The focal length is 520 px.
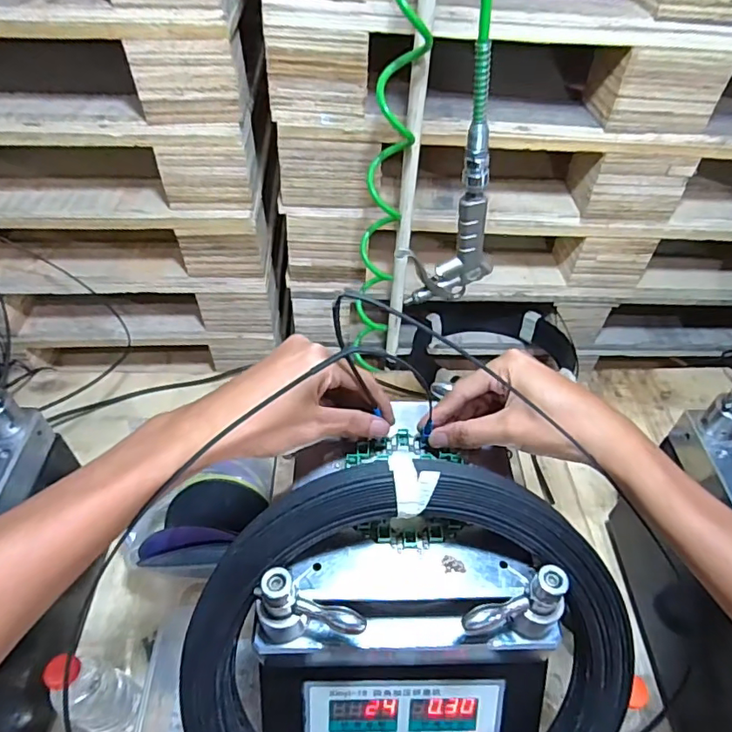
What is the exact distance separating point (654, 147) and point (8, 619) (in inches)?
33.40

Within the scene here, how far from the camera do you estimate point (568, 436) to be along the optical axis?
345mm

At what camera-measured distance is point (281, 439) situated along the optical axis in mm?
354

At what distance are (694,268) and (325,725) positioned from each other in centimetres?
95.6

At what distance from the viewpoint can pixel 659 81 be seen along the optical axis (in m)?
0.667

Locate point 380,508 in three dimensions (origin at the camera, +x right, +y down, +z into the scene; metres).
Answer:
(0.010, 0.093, 0.332)

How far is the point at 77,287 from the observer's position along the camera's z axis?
85.5 centimetres

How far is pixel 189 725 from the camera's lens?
34.3 centimetres

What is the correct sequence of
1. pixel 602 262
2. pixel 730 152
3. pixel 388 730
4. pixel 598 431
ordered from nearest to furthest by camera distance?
pixel 598 431 → pixel 388 730 → pixel 730 152 → pixel 602 262

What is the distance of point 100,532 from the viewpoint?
0.952ft

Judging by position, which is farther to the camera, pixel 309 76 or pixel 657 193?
pixel 657 193

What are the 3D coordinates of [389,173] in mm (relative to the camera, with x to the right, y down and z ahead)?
(34, -266, 758)

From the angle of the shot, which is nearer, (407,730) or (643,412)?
(407,730)

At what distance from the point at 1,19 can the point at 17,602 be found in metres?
0.658

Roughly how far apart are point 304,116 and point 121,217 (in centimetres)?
30.7

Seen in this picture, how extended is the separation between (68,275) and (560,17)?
0.763m

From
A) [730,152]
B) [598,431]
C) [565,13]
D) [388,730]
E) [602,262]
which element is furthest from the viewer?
[602,262]

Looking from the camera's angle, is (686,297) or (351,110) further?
(686,297)

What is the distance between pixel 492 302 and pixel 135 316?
2.144 ft

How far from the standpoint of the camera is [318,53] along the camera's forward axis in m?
0.646

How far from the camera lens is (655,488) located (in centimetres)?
32.4

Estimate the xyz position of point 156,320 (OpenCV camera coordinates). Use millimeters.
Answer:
(-385, -80, 989)

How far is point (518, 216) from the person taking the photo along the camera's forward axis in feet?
2.632
